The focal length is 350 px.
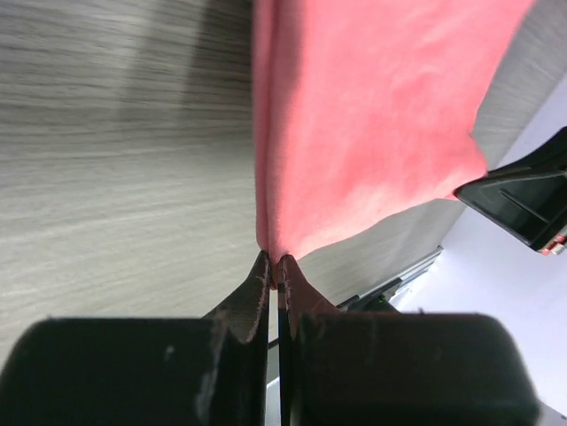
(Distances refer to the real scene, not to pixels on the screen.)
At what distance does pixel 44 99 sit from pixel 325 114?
0.428ft

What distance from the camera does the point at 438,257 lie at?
83.4 centimetres

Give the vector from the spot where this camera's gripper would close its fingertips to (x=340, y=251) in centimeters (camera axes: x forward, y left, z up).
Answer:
(23.6, -6.6, -2.2)

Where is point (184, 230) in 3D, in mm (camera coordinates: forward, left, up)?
(198, 57, -9)

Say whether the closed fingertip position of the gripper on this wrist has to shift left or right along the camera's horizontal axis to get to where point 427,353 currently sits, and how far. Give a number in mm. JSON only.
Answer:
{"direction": "right", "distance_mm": 17}

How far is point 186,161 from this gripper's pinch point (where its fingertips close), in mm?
66

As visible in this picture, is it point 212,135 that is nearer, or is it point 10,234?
point 10,234

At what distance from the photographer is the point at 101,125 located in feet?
0.436

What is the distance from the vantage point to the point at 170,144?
0.158m

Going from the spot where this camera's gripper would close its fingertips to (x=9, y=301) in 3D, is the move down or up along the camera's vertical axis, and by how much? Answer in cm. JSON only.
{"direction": "down", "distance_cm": 2.0}

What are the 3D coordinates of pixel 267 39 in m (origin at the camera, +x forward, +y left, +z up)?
(0.153, 0.007, 0.078)

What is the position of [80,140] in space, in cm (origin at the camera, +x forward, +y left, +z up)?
(13.1, 7.8, 2.8)

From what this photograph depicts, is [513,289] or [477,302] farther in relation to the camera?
[477,302]

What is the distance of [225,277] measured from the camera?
0.847ft

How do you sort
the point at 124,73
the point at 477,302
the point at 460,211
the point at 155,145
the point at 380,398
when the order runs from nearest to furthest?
the point at 380,398 → the point at 124,73 → the point at 155,145 → the point at 460,211 → the point at 477,302

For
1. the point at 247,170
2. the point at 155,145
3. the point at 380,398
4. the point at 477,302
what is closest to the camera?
the point at 380,398

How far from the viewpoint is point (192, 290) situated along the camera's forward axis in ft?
0.788

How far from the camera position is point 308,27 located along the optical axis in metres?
0.159

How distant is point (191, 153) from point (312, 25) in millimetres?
83

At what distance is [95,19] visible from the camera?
0.111m

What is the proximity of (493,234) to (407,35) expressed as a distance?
26.10 inches

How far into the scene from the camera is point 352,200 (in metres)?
0.222

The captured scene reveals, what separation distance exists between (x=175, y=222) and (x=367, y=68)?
13.9 centimetres

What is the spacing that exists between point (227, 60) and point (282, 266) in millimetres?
93

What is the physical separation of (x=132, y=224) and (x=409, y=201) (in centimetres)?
19.2

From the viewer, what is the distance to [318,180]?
0.201 meters
